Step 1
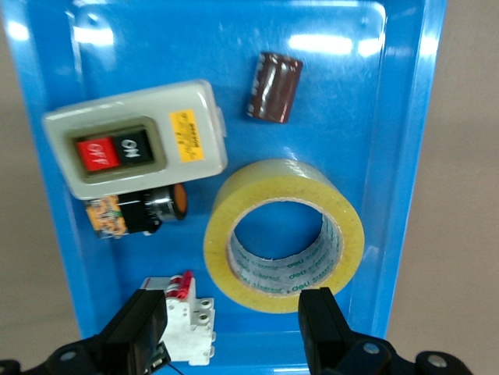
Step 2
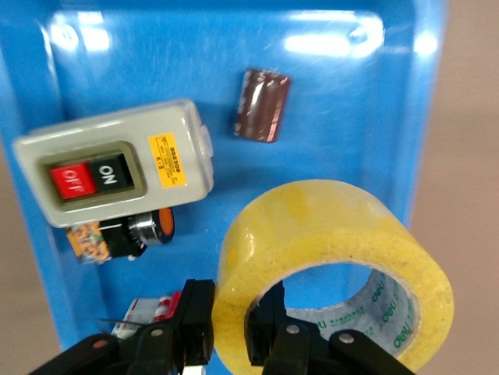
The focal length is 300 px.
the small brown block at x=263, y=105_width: 28 millimeters.
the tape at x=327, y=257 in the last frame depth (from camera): 111 millimeters.
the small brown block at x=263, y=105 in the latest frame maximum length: 42 millimeters.
